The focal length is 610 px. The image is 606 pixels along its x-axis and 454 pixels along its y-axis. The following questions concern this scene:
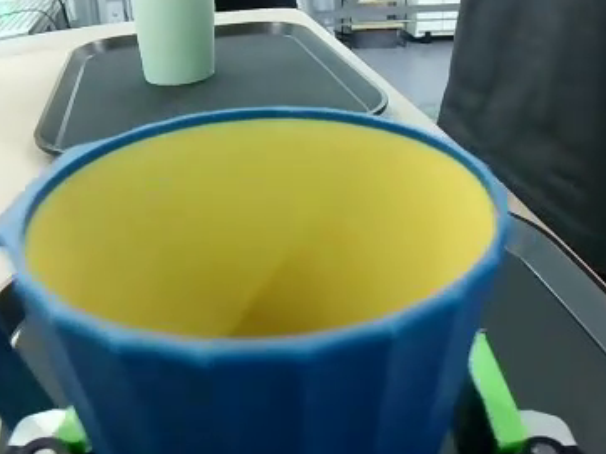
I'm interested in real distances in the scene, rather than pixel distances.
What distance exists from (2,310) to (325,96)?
0.319m

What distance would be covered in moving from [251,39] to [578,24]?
1.389 feet

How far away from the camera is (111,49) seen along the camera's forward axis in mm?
650

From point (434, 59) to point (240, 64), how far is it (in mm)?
3074

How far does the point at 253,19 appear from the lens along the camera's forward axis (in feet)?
2.520

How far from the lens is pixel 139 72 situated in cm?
56.9

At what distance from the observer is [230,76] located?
1.769ft

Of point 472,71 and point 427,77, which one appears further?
point 427,77

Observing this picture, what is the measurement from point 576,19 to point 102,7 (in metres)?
1.455

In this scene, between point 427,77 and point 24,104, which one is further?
point 427,77

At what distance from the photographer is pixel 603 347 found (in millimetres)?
228

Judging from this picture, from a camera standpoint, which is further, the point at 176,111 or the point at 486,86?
the point at 176,111

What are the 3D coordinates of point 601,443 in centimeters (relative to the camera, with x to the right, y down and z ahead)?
(10.6, 7.7, 18.8)

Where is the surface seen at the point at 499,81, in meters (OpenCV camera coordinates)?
(0.134, -0.098, 0.389)

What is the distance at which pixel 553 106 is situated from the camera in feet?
1.093

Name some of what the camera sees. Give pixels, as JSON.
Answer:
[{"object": "blue mug", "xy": [261, 342]}]

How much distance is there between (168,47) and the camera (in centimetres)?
50.7

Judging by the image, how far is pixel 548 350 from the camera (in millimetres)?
231
